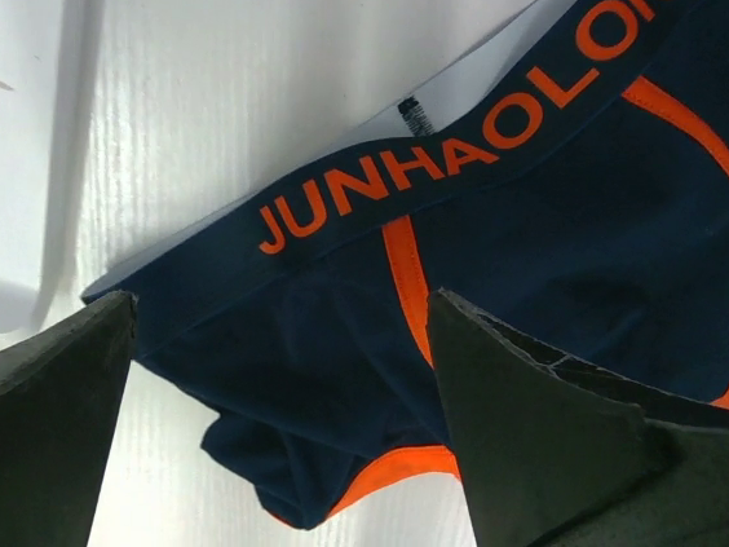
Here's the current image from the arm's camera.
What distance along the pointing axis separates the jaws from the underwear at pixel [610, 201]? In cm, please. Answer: Approximately 5.6 cm
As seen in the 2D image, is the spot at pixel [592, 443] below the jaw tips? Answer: Yes
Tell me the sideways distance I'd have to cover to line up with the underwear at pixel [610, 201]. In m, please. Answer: Right by 0.120 m
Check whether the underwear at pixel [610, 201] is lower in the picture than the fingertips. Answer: No
